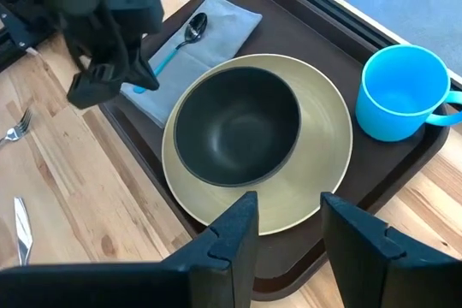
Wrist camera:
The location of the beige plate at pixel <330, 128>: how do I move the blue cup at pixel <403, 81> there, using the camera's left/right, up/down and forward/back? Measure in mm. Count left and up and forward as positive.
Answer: (84, -55, 24)
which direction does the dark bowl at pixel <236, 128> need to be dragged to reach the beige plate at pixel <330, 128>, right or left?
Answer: right
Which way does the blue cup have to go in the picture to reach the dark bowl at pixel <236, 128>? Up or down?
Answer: down
